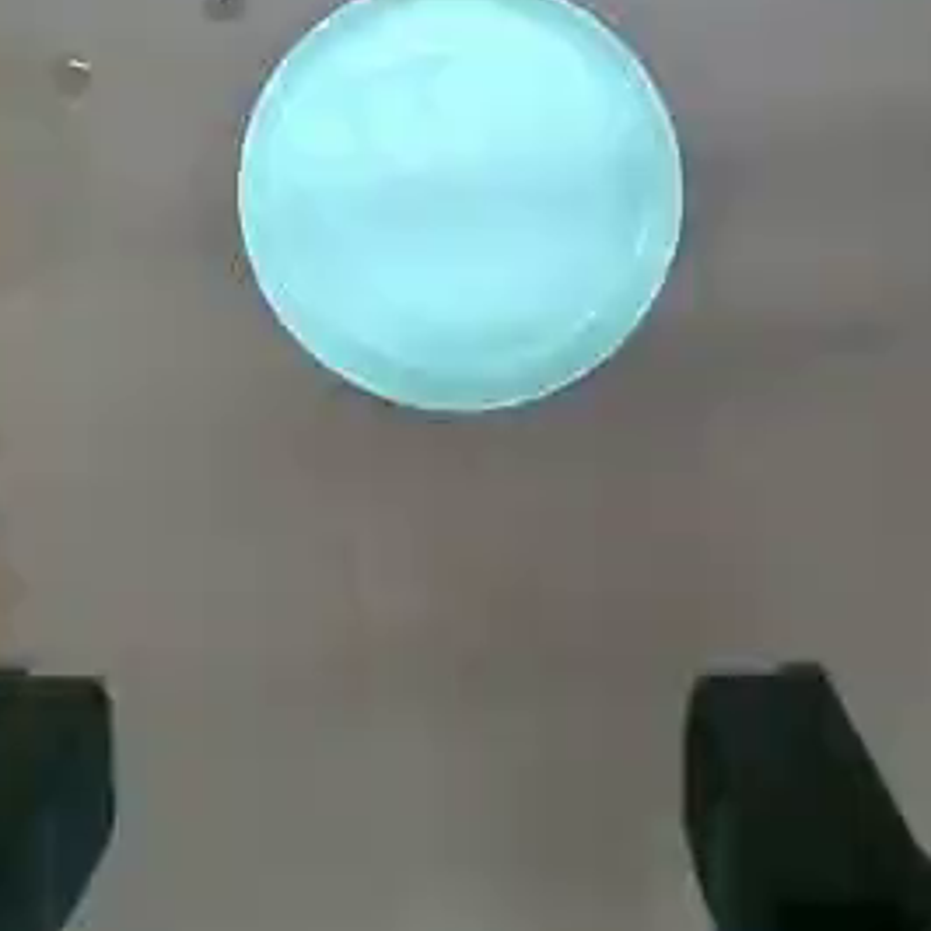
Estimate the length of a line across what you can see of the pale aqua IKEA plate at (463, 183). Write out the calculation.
Actual span ~ 18.4 cm
Edges: (239, 192), (680, 192)
Span in the image = 680 - 239 = 441 px
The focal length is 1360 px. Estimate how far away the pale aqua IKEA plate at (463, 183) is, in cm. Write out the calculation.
Depth = focal length * actual span / span in the image = 1360 * 18.4 / 441 = 56.7 cm
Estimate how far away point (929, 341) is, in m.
0.598
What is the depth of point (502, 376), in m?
0.590
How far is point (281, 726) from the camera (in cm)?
63.8
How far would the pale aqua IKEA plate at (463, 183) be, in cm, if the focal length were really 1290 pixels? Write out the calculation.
Depth = focal length * actual span / span in the image = 1290 * 18.4 / 441 = 53.8 cm
